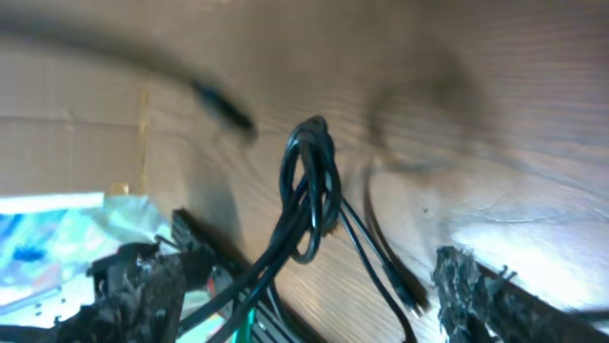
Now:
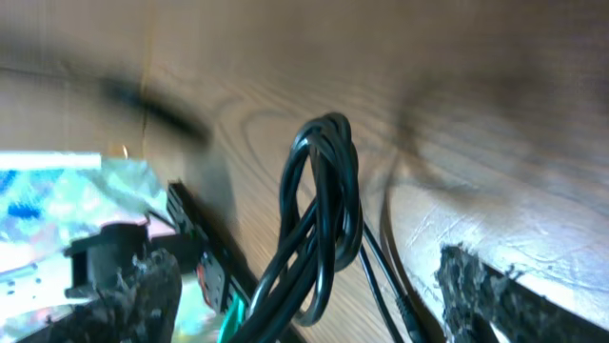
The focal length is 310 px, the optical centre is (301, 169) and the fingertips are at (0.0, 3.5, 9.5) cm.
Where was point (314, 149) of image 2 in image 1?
[302, 141]
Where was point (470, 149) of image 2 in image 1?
[423, 136]
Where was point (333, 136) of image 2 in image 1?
[315, 129]
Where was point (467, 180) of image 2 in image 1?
[424, 160]
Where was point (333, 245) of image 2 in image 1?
[321, 199]
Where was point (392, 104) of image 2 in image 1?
[362, 110]
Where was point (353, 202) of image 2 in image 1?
[333, 169]
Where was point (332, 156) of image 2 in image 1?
[315, 141]
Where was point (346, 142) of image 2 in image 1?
[324, 131]
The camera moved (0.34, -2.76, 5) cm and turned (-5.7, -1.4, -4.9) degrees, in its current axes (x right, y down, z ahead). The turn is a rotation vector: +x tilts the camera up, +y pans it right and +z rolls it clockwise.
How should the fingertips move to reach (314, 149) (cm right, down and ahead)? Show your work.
In image 1: (302, 141)
Lens distortion: small
Without the rotation = (302, 141) rotated by (5.7, 1.4, 4.9) degrees = (313, 110)
Disparity in y = 110 - 149 = -39 px
Pixels from centre = 110 - 169 = -59 px
Depth = (focal length * move down - pixels from centre * move ahead) / disparity = (310 * (-2.76) - (-59) * 5) / (-39) = (-855.6 - (-295)) / (-39) = -560.6 / (-39) = 14.4 cm
Right of the camera = (x - centre x) * depth / focal length = (314 - 301) * 14.4 / 310 = 0.6 cm
Down from the camera = (y - centre y) * depth / focal length = (149 - 169) * 14.4 / 310 = -0.9 cm
Offset = (right, down, depth) - fingertips = (0.6, -0.9, 14.4) - (0.0, 3.5, 9.5) = (0.6, -4.4, 4.9) cm
Between the fingers? no
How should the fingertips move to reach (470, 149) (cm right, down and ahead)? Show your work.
In image 1: (423, 136)
Lens distortion: small
Without the rotation = (423, 136) rotated by (5.7, 1.4, 4.9) degrees = (437, 115)
Disparity in y = 115 - 149 = -34 px
Pixels from centre = 115 - 169 = -54 px
Depth = (focal length * move down - pixels from centre * move ahead) / disparity = (310 * (-2.76) - (-54) * 5) / (-34) = (-855.6 - (-270)) / (-34) = -585.6 / (-34) = 17.2 cm
Right of the camera: about 9.5 cm
Down from the camera: about -1.2 cm
Offset = (right, down, depth) - fingertips = (9.5, -1.2, 17.2) - (0.0, 3.5, 9.5) = (9.5, -4.7, 7.7) cm
Between the fingers? no
